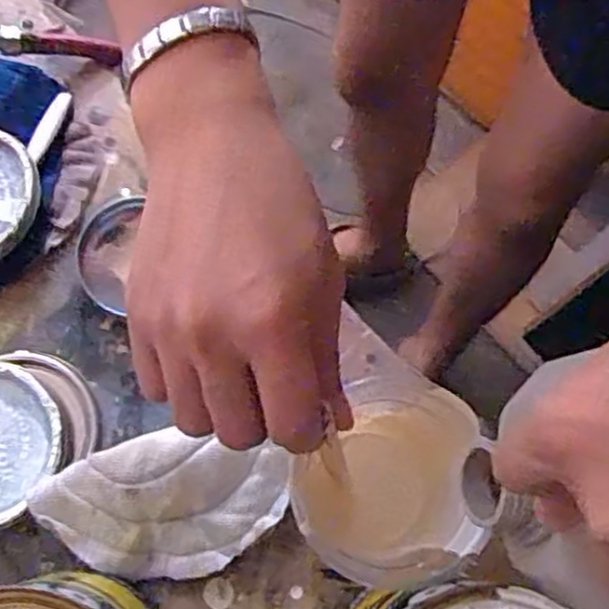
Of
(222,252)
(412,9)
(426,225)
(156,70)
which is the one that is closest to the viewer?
(222,252)

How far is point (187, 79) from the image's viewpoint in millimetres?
285

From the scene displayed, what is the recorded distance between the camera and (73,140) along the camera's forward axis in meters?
0.467

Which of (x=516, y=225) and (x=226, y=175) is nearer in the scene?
(x=226, y=175)

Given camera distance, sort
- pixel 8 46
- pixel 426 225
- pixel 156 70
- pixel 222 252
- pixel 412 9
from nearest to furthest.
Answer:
1. pixel 222 252
2. pixel 156 70
3. pixel 8 46
4. pixel 412 9
5. pixel 426 225

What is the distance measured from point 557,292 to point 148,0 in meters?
0.887

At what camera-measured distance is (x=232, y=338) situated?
25.5 centimetres

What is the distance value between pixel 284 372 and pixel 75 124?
288 mm

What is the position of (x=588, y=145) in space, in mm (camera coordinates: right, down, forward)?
(264, -147, 719)

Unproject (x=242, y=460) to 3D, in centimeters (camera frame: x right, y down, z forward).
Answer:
(-3.4, 8.6, 39.9)

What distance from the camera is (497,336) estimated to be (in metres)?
1.138

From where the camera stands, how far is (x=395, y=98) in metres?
0.745

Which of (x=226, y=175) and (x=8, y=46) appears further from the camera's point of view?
(x=8, y=46)

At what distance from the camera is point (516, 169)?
29.46 inches

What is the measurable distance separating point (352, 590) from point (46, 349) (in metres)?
0.227

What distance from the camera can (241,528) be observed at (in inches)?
15.60

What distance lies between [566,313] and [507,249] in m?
0.345

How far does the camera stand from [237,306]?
0.829ft

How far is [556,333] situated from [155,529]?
0.828 metres

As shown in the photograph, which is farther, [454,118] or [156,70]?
[454,118]

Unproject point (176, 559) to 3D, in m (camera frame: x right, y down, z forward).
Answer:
(-0.070, 0.139, 0.393)

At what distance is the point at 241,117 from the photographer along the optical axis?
0.282 m

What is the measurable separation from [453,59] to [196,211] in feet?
1.730
